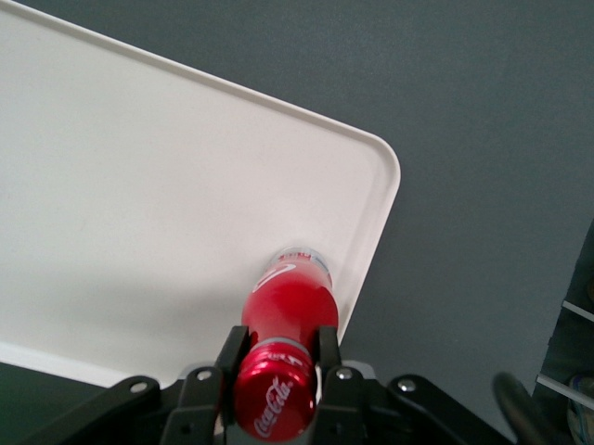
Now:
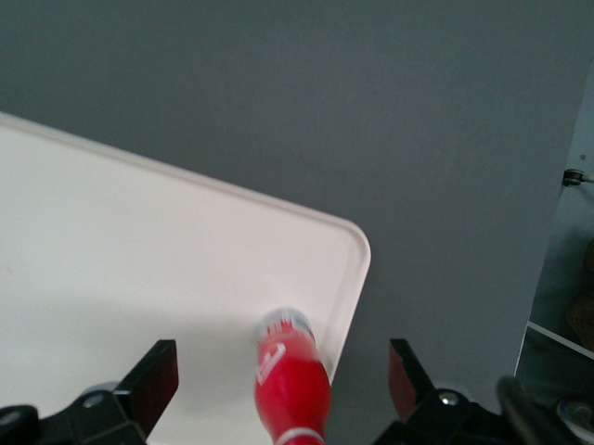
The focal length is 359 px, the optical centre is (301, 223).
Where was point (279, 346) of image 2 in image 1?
[289, 265]
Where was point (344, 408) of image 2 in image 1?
[359, 355]
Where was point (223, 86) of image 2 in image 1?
out of view
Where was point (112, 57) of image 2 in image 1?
out of view
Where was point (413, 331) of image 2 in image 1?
[443, 272]
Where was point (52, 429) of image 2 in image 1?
on the gripper
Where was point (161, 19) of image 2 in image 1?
out of view
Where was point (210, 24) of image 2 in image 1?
out of view
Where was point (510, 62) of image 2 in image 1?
out of view
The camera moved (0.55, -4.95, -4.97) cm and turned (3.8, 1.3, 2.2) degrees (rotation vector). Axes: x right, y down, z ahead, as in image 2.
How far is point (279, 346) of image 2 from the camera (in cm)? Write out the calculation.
Same point in image 1: (289, 265)
Lens distortion: small
Corrected for the turn = (289, 265) rotated by (-3.8, -1.3, -2.2) degrees = (283, 290)
Parallax in y = 290 − 346 = -56 px
Pixels from centre = 290 − 223 = 67 px
Depth = (focal length × move down − pixels from centre × move ahead) / parallax = (359 × (-4.95) − 67 × (-4.97)) / (-56) = (-1777.05 − (-332.99)) / (-56) = -1444.06 / (-56) = 25.8 cm
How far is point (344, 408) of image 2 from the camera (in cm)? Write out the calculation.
Same point in image 1: (359, 355)
Lens distortion: small
Corrected for the turn = (359, 355) rotated by (-3.8, -1.3, -2.2) degrees = (358, 380)
Parallax in y = 380 − 408 = -28 px
Pixels from centre = 380 − 223 = 157 px
Depth = (focal length × move down − pixels from centre × move ahead) / parallax = (359 × (-4.95) − 157 × (-4.97)) / (-28) = (-1777.05 − (-780.29)) / (-28) = -996.76 / (-28) = 35.6 cm
